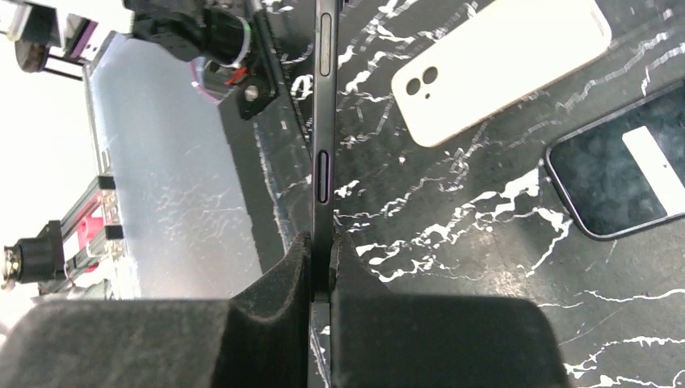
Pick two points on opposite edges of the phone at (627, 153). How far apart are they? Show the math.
Real span ≈ 7.3 cm
Edges: (609, 115), (660, 223)
Apparent span = √((660 - 609)² + (223 - 115)²) = 119 px
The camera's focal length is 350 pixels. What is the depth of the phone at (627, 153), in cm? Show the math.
Distance from the camera = focal length · real span / apparent span = 350 · 7.3 / 119 = 21.5 cm
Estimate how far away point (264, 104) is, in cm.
43.7
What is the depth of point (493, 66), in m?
0.277
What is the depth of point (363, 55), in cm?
35.2
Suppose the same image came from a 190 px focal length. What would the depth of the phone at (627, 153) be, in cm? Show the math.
Distance from the camera = focal length · real span / apparent span = 190 · 7.3 / 119 = 11.7 cm
